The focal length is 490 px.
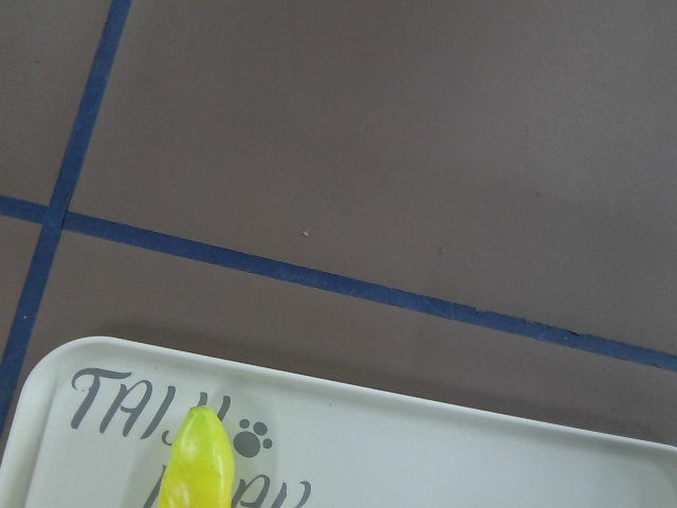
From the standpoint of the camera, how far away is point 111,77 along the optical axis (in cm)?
26.5

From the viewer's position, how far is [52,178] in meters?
0.255

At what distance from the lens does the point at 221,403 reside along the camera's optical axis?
0.837 ft

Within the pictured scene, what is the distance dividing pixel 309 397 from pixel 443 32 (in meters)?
0.230

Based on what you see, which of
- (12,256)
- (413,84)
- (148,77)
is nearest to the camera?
(12,256)

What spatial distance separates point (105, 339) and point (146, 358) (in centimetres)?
2.2

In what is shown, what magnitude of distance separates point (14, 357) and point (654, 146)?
1.283 feet

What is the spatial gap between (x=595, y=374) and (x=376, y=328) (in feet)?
0.449

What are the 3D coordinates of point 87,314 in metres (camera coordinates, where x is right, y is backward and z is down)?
(-0.128, -0.251, 0.030)

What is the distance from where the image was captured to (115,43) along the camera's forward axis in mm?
267

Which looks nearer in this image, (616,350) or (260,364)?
(260,364)

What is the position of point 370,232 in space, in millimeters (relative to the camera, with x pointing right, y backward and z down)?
(18, -280, -14)

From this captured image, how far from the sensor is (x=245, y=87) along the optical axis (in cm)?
27.7

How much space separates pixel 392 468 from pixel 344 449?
0.095 feet

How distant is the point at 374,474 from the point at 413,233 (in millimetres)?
134

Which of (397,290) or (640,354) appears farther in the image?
(640,354)

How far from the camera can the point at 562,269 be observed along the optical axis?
0.297m

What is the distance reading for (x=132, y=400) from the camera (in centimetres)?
24.8

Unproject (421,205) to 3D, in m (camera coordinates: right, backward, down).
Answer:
(0.048, -0.286, -0.030)

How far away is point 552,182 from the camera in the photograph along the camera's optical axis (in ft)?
0.990

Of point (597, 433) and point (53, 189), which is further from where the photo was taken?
point (597, 433)

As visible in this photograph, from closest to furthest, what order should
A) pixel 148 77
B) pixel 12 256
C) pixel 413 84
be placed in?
pixel 12 256, pixel 148 77, pixel 413 84

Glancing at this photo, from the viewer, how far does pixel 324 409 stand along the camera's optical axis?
26.4 centimetres
